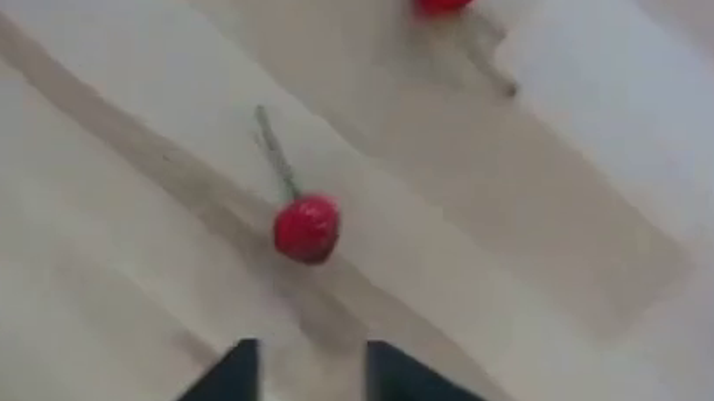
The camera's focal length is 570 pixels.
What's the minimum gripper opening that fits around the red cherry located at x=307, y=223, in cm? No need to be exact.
~2 cm
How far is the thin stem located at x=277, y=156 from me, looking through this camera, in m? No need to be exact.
~0.20 m
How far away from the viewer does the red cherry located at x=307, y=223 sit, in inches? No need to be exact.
~7 in
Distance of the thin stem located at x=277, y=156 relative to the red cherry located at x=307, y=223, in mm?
~29 mm
